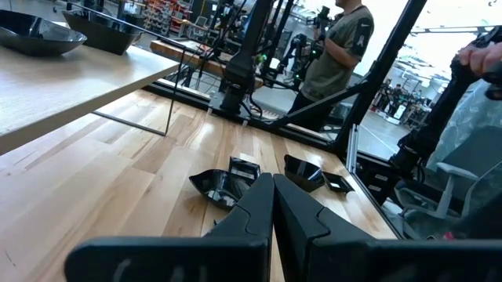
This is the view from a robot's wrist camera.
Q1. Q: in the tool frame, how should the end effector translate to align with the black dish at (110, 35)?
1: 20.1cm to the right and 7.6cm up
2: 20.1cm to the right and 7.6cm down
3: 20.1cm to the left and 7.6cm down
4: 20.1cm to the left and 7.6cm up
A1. 4: 20.1cm to the left and 7.6cm up

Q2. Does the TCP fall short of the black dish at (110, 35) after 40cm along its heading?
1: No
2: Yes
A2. 1: No

